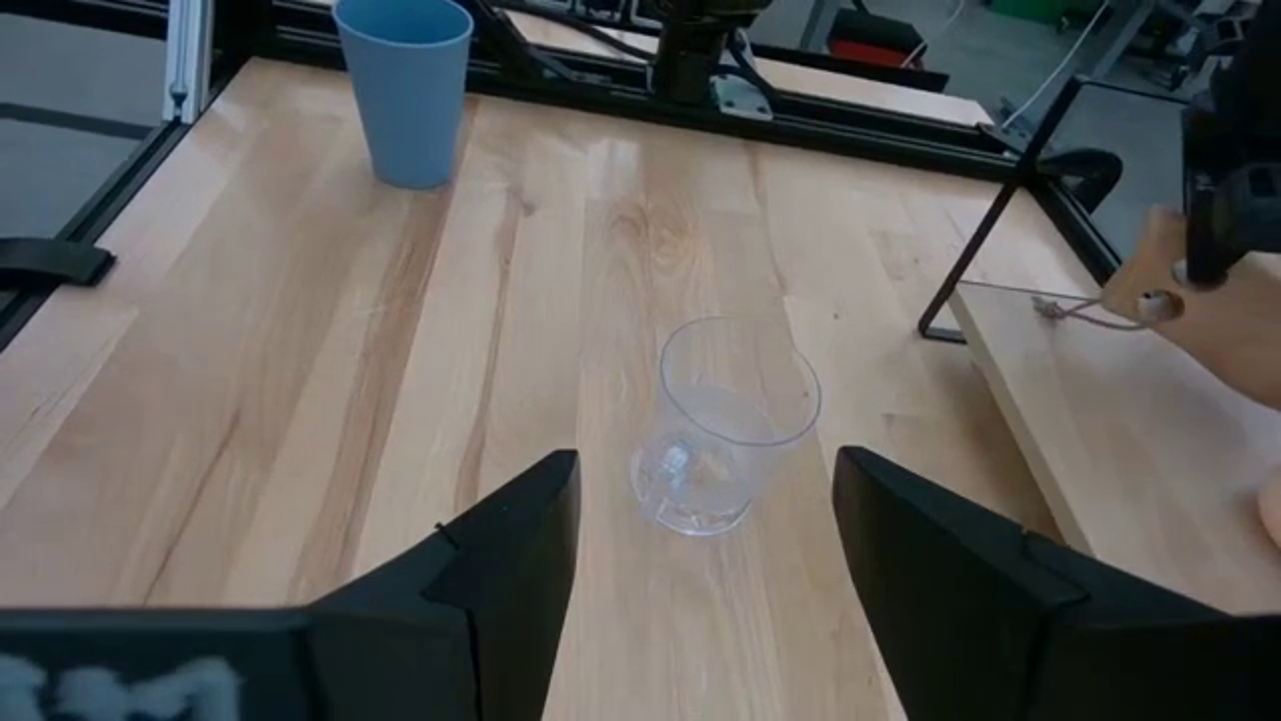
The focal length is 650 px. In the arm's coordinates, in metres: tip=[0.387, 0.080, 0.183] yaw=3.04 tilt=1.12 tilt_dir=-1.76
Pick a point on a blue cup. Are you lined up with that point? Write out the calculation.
Blue cup: pixel (411, 123)
Going straight down, the gripper lands: below the picture
Gap right in the picture ≈ -0.139 m
Gap up in the picture ≈ 0.331 m
Picture right, in the arm's axes = (cos(yaw), sin(yaw)) = (cos(3.04), sin(3.04)) = (-0.995, 0.101)
Picture up, in the arm's axes = (-sin(yaw), cos(yaw)) = (-0.101, -0.995)
Move = gap right * picture right + gap up * picture up = -0.139 * (-0.995, 0.101) + 0.331 * (-0.101, -0.995) = (0.105, -0.343) m
Target = tip + move = (0.387, 0.080) + (0.105, -0.343) = (0.492, -0.263) m
Length of the move = sqrt(0.105^2 + (-0.343)^2) = 0.359 m
Lined up (within 0.02 m)? 0.359 >= 0.02, so no
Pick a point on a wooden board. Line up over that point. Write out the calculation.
Wooden board: pixel (1149, 447)
Going straight down, the gripper lands: below the picture
Gap right in the picture ≈ 0.301 m
Gap up in the picture ≈ 0.148 m
Picture right, in the arm's axes = (cos(yaw), sin(yaw)) = (cos(3.04), sin(3.04)) = (-0.995, 0.101)
Picture up, in the arm's axes = (-sin(yaw), cos(yaw)) = (-0.101, -0.995)
Move = gap right * picture right + gap up * picture up = 0.301 * (-0.995, 0.101) + 0.148 * (-0.101, -0.995) = (-0.314, -0.117) m
Target = tip + move = (0.387, 0.080) + (-0.314, -0.117) = (0.073, -0.037) m
Length of the move = sqrt((-0.314)^2 + (-0.117)^2) = 0.335 m
Lined up before the move (within 0.02 m)? 0.335 >= 0.02, so no
